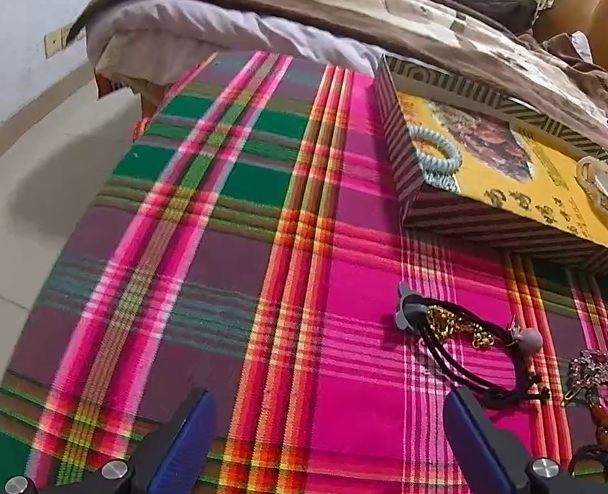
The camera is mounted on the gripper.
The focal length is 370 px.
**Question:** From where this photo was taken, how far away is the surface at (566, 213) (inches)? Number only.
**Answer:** 10.9

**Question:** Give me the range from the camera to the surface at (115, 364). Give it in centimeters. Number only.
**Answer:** 13.2

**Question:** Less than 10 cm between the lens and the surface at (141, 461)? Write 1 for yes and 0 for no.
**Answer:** 1

